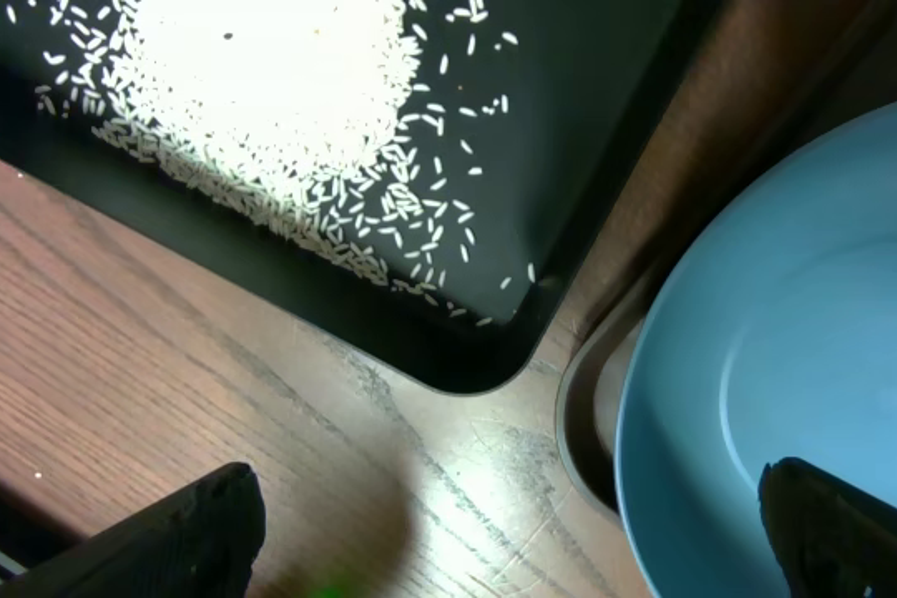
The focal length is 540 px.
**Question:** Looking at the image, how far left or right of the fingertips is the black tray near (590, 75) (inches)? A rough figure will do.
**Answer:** right 1 inch

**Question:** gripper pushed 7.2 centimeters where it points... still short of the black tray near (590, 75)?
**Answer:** yep

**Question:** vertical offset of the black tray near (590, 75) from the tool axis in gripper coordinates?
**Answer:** up 6.0 centimeters

